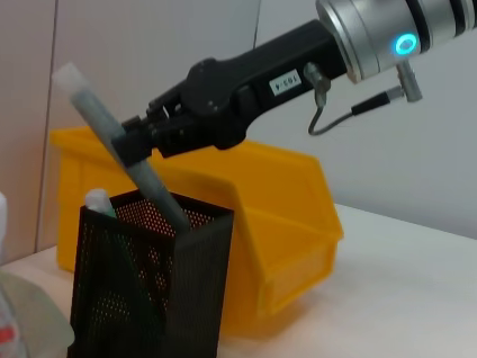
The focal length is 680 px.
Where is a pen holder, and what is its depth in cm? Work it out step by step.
Pixel: (149, 285)
Edge pixels: (75, 281), (222, 295)
Span in pixels = sqrt((222 - 75)**2 + (295 - 281)**2) = 148 px
Real span ~ 9.5 cm
Depth = focal length * real span / span in pixels = 680 * 9.5 / 148 = 43.6 cm
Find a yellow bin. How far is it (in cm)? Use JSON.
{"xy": [289, 232], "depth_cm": 60.1}
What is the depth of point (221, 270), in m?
0.449
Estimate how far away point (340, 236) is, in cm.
58.3
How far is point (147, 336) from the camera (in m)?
0.406
